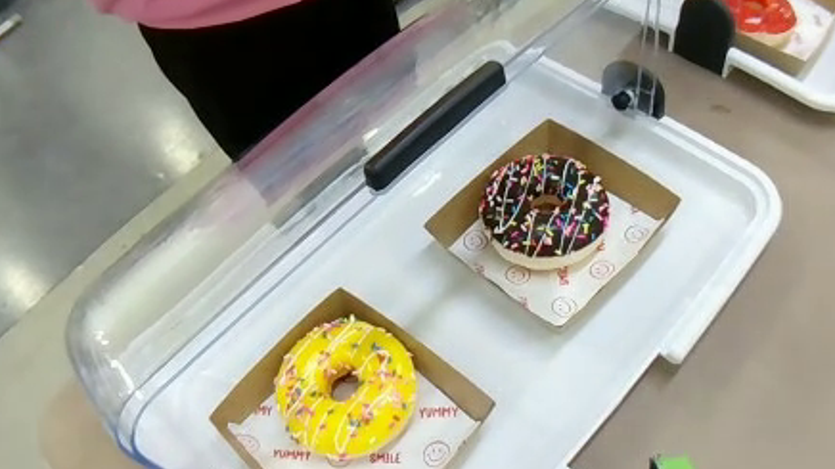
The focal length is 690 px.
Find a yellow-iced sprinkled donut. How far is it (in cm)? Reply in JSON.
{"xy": [359, 351], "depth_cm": 44.7}
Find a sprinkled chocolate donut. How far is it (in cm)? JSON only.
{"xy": [542, 209], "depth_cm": 48.4}
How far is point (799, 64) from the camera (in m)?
0.562
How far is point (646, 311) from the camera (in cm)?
47.2
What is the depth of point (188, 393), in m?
0.469
